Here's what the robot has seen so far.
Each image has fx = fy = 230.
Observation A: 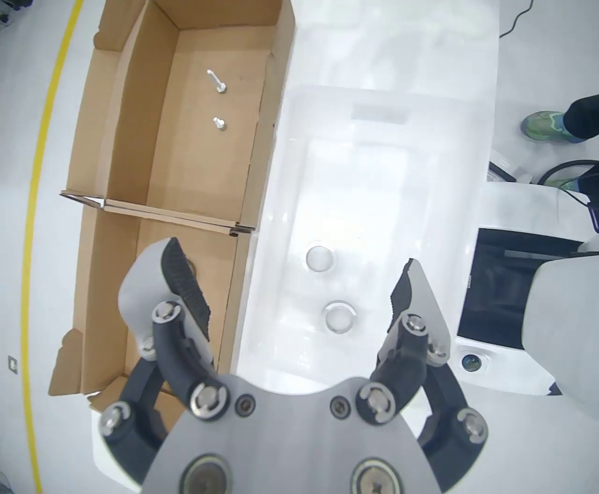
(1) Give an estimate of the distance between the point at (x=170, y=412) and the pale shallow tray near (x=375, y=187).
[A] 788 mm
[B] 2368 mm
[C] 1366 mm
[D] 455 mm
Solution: [D] 455 mm
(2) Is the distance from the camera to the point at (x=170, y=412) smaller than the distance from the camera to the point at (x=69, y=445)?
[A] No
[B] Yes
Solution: [B] Yes
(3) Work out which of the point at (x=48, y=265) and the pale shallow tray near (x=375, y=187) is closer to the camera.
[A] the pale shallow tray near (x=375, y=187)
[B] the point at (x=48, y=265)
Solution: [A] the pale shallow tray near (x=375, y=187)
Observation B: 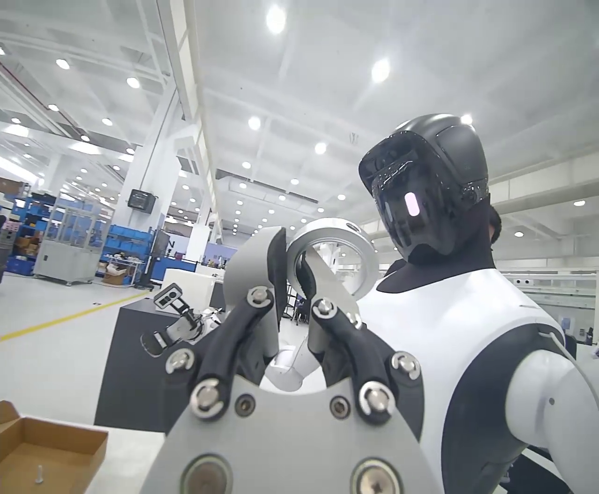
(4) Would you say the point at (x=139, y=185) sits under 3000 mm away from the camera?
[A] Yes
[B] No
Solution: [B] No
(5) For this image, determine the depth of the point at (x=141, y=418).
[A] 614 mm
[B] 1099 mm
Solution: [B] 1099 mm
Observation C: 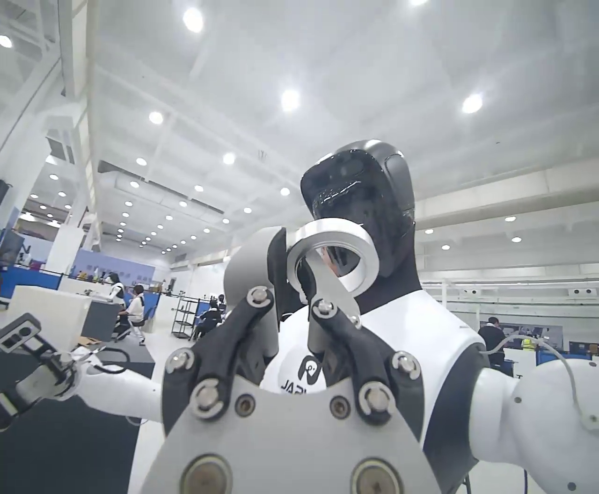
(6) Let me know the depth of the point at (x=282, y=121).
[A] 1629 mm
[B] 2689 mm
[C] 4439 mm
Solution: [C] 4439 mm
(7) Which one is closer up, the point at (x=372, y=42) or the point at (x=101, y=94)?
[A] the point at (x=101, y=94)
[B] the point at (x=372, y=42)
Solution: [B] the point at (x=372, y=42)
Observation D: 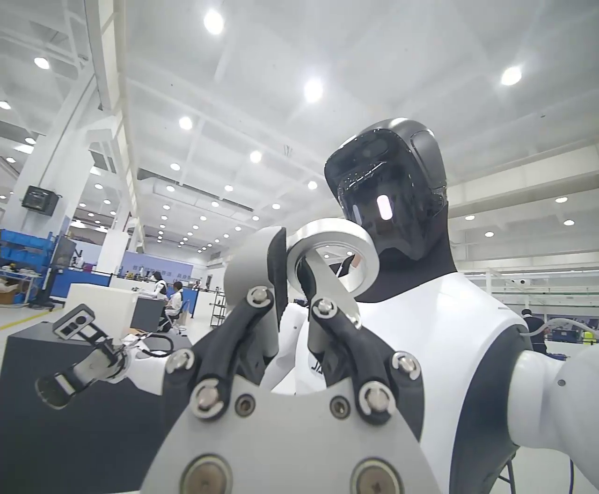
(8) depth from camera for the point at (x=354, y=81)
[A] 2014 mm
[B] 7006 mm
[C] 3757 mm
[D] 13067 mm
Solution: [C] 3757 mm
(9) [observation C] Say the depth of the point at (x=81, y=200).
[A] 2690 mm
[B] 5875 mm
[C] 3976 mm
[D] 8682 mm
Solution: [B] 5875 mm
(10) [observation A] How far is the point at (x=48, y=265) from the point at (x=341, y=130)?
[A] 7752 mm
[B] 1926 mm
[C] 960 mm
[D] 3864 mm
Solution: [B] 1926 mm
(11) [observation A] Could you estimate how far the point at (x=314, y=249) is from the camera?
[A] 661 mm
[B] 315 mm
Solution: [B] 315 mm
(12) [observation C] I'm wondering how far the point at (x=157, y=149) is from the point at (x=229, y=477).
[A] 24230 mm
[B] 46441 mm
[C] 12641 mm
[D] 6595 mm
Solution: [D] 6595 mm
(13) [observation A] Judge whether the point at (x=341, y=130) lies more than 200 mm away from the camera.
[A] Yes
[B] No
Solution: [A] Yes
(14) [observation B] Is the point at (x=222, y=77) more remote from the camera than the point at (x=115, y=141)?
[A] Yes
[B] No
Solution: [B] No
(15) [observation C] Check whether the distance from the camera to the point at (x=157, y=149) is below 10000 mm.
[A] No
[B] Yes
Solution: [B] Yes
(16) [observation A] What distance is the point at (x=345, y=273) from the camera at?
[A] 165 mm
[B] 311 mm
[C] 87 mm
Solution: [B] 311 mm
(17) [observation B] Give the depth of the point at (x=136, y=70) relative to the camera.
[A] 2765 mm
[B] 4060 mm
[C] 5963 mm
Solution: [B] 4060 mm
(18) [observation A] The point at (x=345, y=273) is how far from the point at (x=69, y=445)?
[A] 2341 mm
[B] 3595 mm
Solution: [A] 2341 mm
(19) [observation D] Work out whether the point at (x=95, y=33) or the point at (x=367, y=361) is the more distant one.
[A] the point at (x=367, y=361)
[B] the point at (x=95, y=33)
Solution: [B] the point at (x=95, y=33)
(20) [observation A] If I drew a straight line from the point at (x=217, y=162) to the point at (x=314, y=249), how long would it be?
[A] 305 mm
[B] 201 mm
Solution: [B] 201 mm
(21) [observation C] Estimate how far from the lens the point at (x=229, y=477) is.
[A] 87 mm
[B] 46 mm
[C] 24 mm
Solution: [B] 46 mm
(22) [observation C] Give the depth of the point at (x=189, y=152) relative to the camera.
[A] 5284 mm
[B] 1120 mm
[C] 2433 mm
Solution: [A] 5284 mm
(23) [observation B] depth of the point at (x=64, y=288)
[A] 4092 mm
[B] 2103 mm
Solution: [A] 4092 mm
